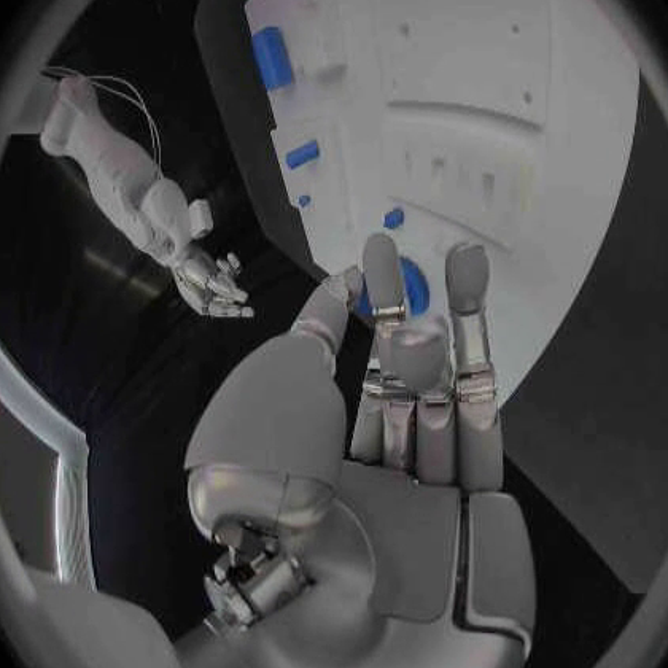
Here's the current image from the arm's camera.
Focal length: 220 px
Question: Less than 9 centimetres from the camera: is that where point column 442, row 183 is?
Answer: no

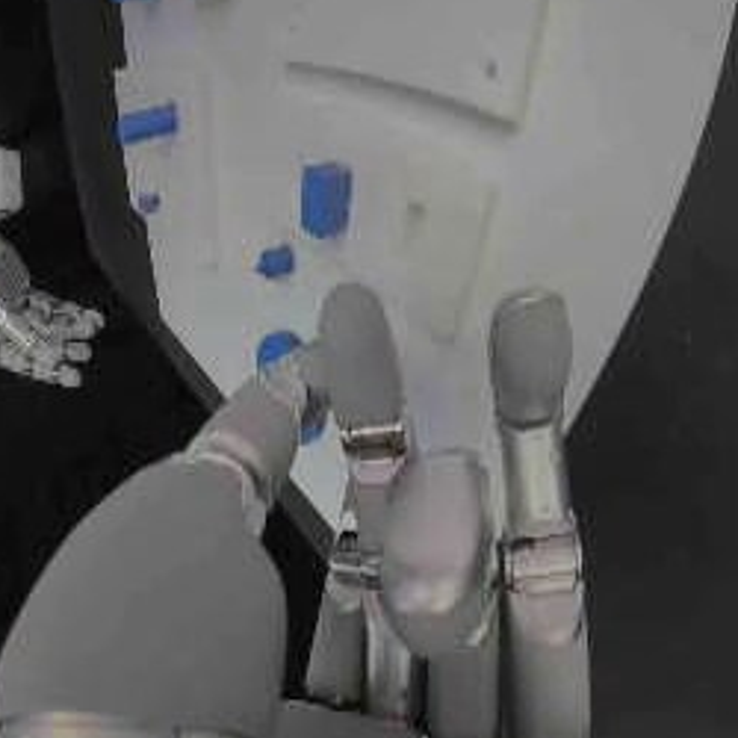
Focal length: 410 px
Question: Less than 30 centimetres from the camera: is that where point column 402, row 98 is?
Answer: yes

